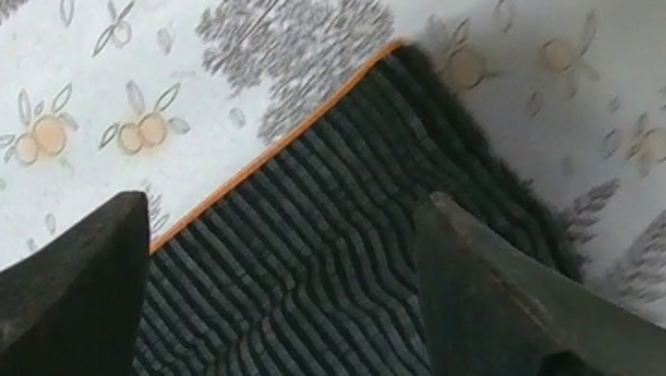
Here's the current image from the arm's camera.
Prompt: What's the range from the camera to the spot at pixel 320,100 (centimetres)? A rough figure will do.
Response: 23 cm.

Prompt: What's the range from the camera to the spot at pixel 141,262 (centimetres)? A rough figure will do.
Response: 14 cm.

Prompt: What's the range from the camera to the spot at pixel 178,330 (centimetres)? A rough figure will do.
Response: 24 cm.

Prompt: What's the range from the camera to the spot at pixel 176,164 (centimetres)? A rough figure will do.
Response: 24 cm.

